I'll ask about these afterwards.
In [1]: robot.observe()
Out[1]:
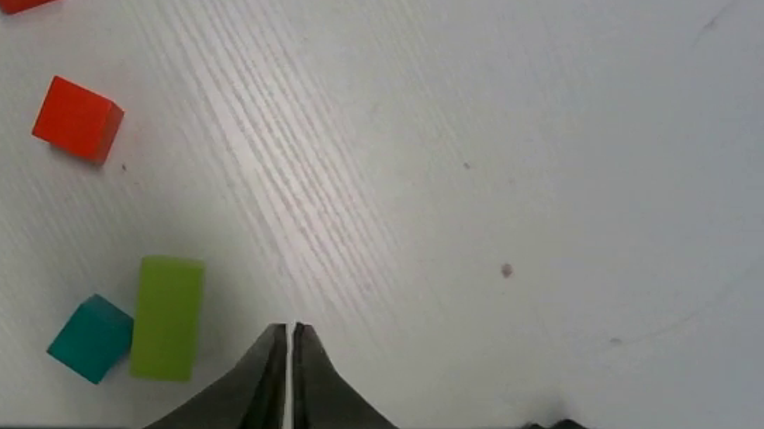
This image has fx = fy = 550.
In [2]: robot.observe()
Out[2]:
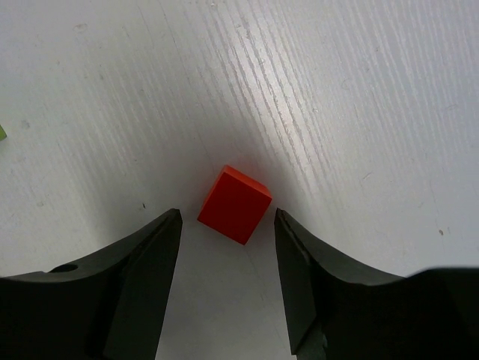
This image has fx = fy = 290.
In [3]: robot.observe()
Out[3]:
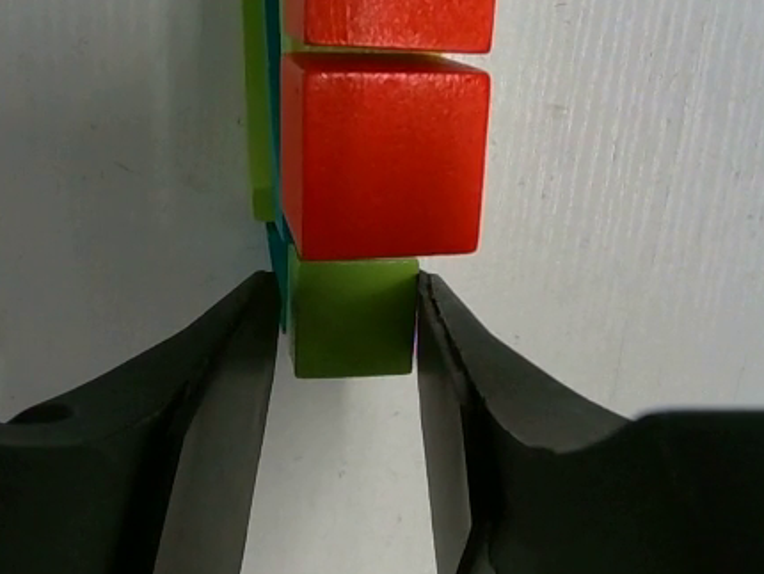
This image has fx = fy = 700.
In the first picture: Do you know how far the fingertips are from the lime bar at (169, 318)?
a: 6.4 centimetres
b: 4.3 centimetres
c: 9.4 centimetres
c
